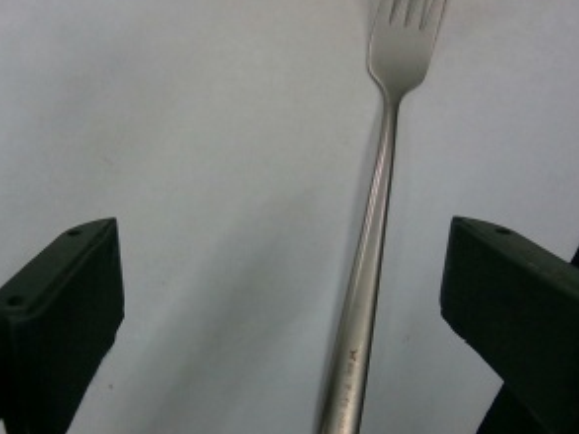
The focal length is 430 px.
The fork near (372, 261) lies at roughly 15.3 cm from the camera.
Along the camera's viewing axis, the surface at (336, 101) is 16.1 cm out.
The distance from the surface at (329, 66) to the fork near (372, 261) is 7.5 cm.
